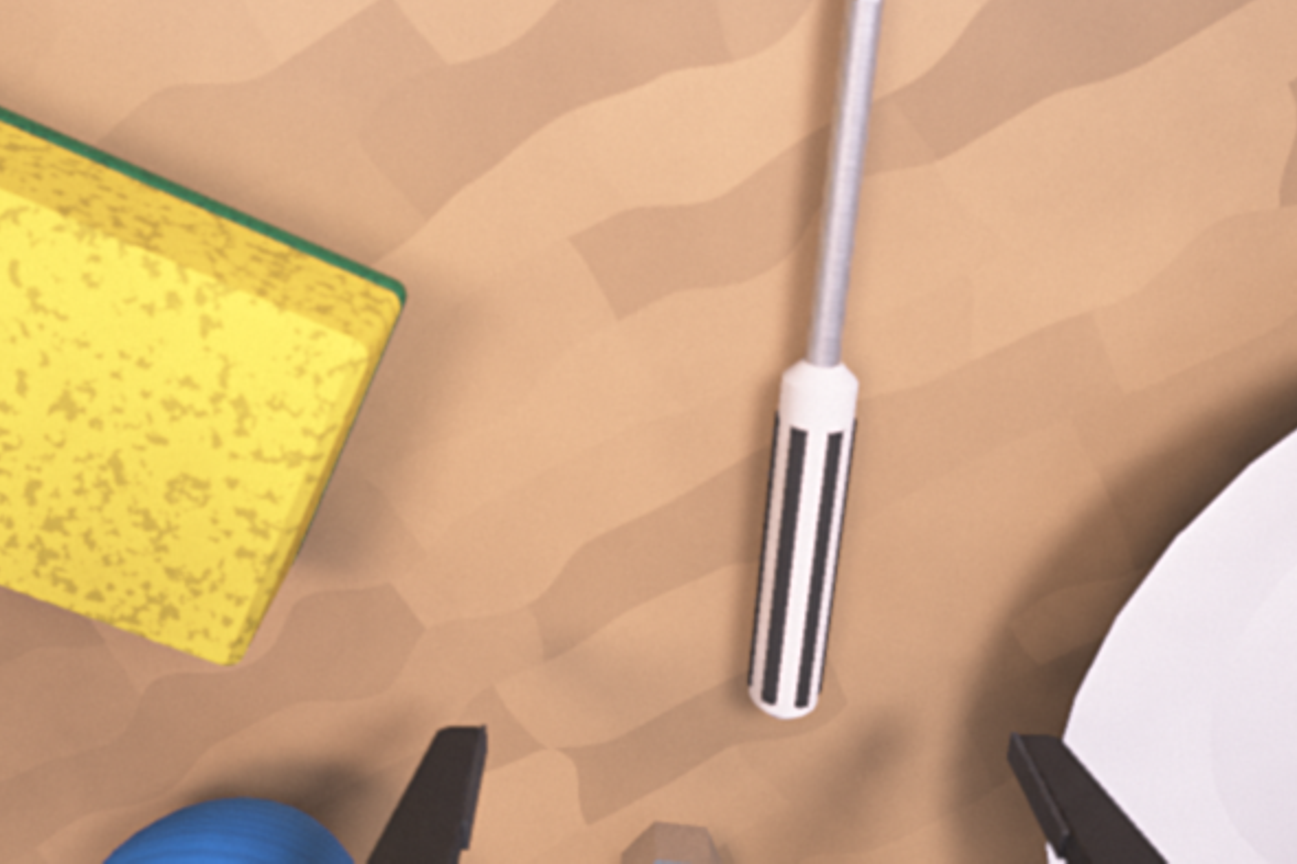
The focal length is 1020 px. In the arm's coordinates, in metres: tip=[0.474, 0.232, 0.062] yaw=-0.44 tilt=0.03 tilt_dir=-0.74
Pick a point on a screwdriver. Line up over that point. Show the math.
Screwdriver: at (818, 385)
Where the gripper would land: (725, 628)
Offset right in the picture ≈ 0.011 m
Offset up in the picture ≈ 0.056 m
Picture right, in the arm's axes = (cos(yaw), sin(yaw)) = (cos(-0.44), sin(-0.44)) = (0.905, -0.426)
Picture up, in the arm's axes = (-sin(yaw), cos(yaw)) = (0.426, 0.905)
Move = offset right * picture right + offset up * picture up = 0.011 * (0.905, -0.426) + 0.056 * (0.426, 0.905) = (0.034, 0.046) m
Target = tip + move = (0.474, 0.232) + (0.034, 0.046) = (0.508, 0.278) m
Distance to move = sqrt(0.034^2 + 0.046^2) = 0.057 m
Lined up before moving (within 0.02 m)? 0.057 >= 0.02, so no
